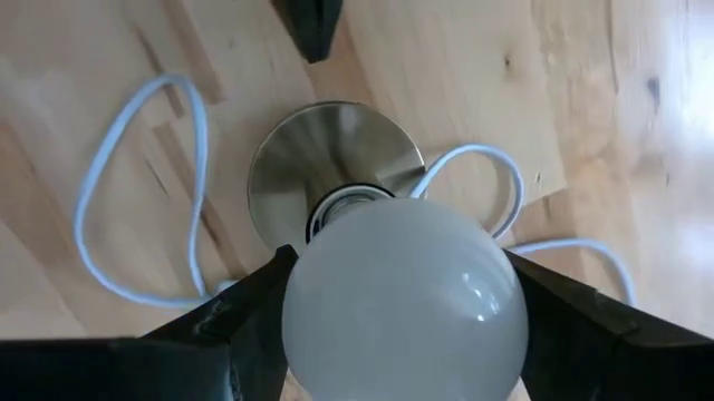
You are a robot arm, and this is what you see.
Q: How far off are the gripper fingertips from the bulb at (405, 322)? A rough figure will do.
A: ~4 centimetres
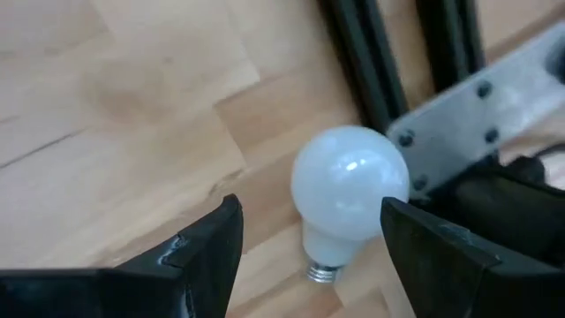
Q: How far off are the gripper fingertips from the lightbulb at (350, 171)? A rough figure will do.
A: ~4 centimetres
